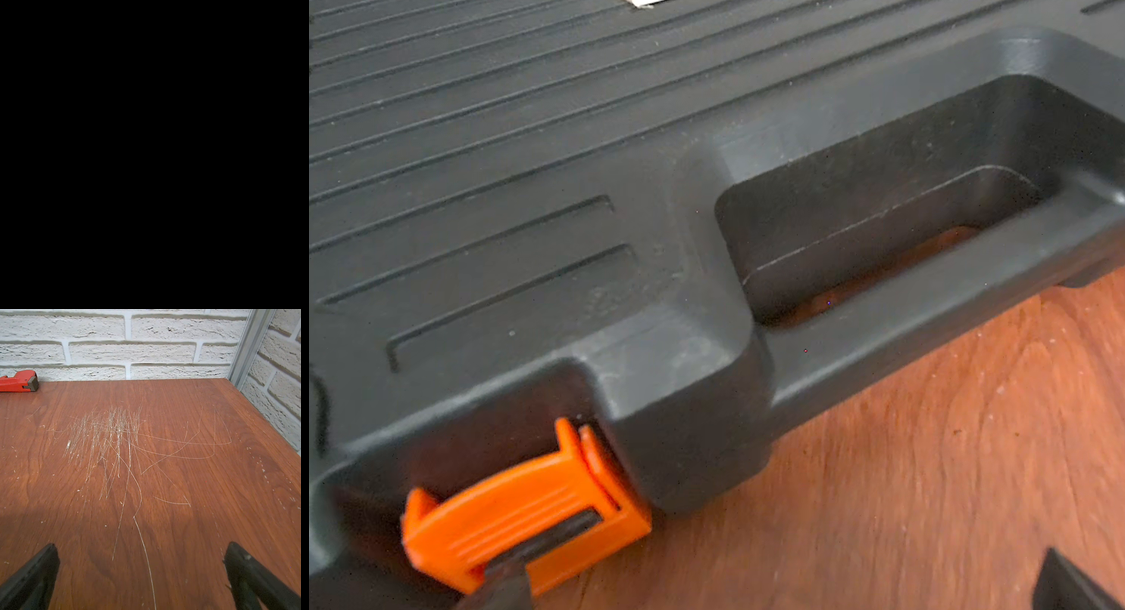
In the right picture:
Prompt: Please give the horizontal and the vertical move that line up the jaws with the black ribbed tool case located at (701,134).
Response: 20 millimeters to the left and 63 millimeters up, then it's aligned.

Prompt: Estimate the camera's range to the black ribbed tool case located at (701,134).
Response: The camera is 131 millimeters from the black ribbed tool case located at (701,134).

